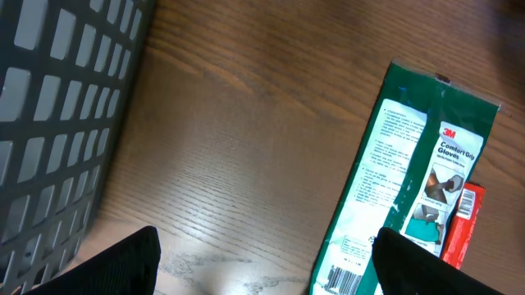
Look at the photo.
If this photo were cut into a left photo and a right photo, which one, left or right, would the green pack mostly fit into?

Right.

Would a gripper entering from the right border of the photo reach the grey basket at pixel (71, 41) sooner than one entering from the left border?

No.

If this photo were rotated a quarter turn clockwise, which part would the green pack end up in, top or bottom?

Bottom.

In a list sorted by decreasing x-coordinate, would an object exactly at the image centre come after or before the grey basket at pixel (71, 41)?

Before.

